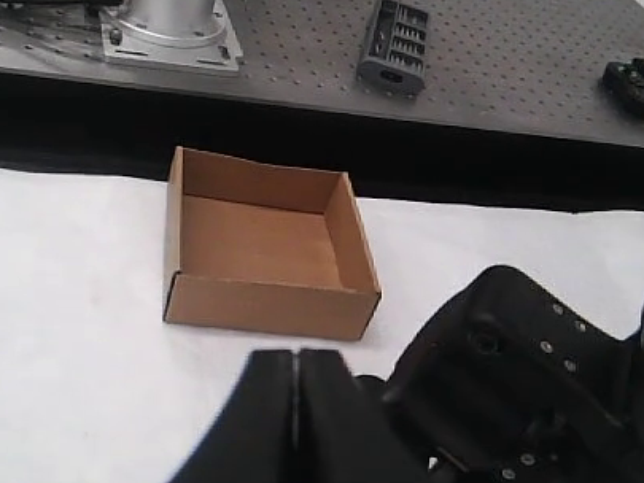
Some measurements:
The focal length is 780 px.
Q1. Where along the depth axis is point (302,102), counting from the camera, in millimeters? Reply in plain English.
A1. Looking through the camera, point (302,102) is about 739 millimeters away.

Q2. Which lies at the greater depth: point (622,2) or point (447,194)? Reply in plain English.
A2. Out of point (622,2) and point (447,194), the one further from the camera is point (622,2).

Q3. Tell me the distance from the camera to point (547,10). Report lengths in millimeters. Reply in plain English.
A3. By my estimate, point (547,10) is 1138 millimeters from the camera.

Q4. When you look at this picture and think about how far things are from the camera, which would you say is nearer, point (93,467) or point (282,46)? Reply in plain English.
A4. Of the two, point (93,467) and point (282,46), the one nearest the camera is point (93,467).

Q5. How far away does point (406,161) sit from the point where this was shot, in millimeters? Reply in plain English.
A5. Point (406,161) has a depth from the camera of 810 millimeters.

